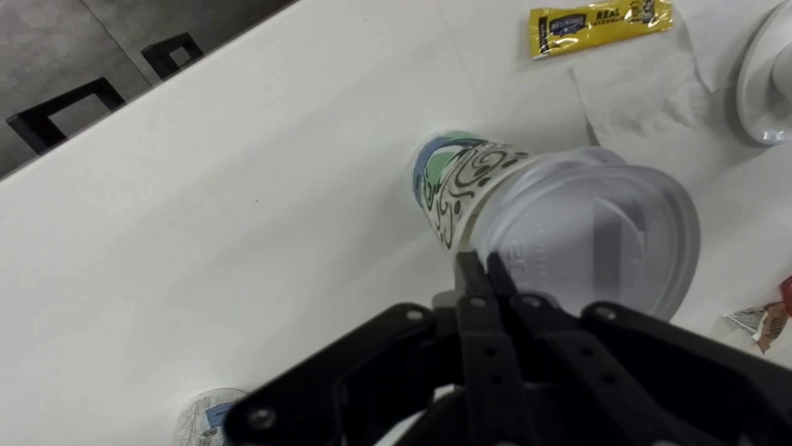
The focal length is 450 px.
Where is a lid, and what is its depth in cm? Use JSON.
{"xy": [592, 233], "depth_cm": 17.6}
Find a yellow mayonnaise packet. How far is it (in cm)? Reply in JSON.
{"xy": [592, 25], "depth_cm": 29.5}
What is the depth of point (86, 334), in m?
0.292
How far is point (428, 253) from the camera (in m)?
0.342
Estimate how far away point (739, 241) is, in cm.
44.2
